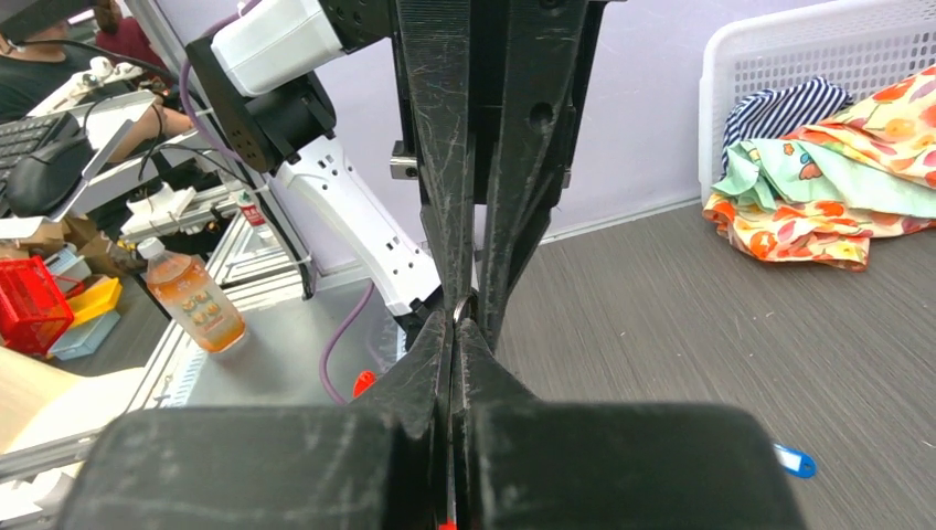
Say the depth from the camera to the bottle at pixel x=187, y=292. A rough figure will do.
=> 70 centimetres.
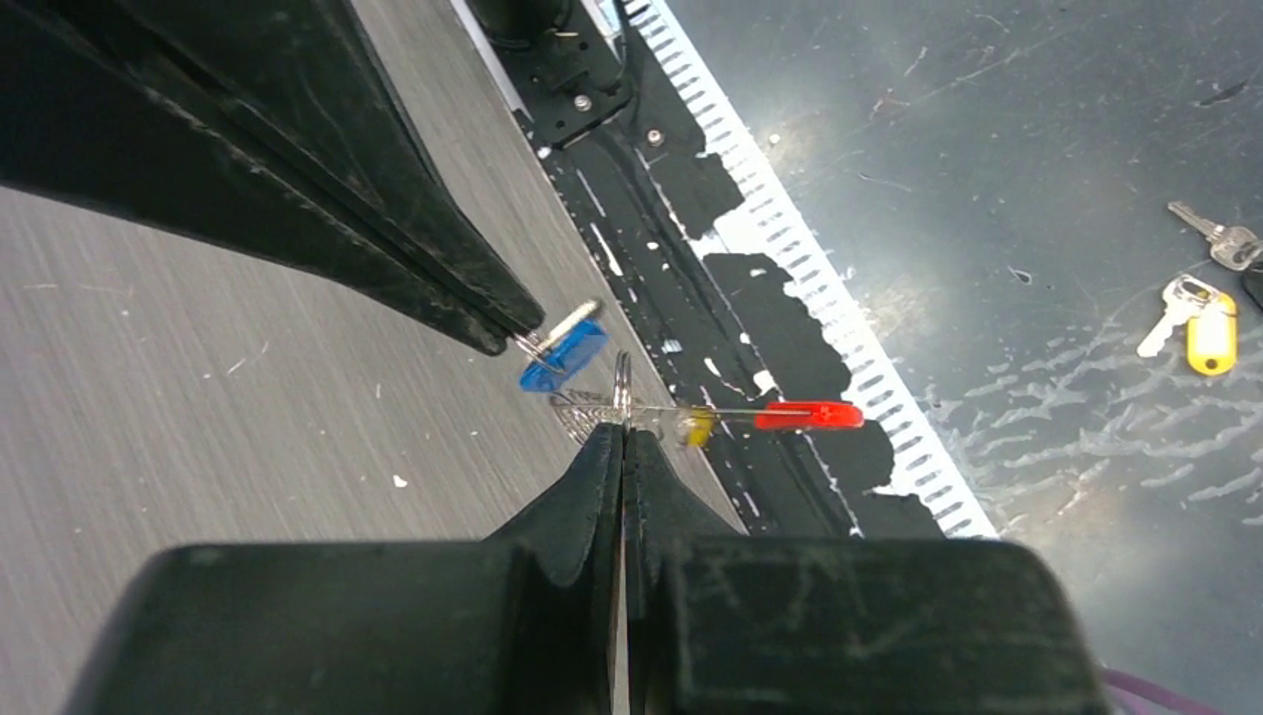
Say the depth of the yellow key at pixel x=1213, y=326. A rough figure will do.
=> 36 centimetres.
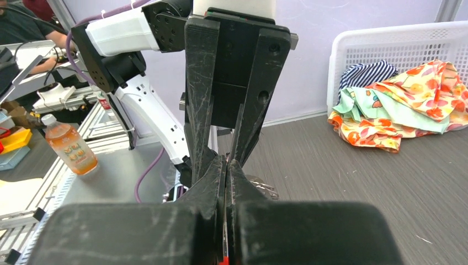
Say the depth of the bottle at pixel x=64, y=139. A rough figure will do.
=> 67 centimetres.
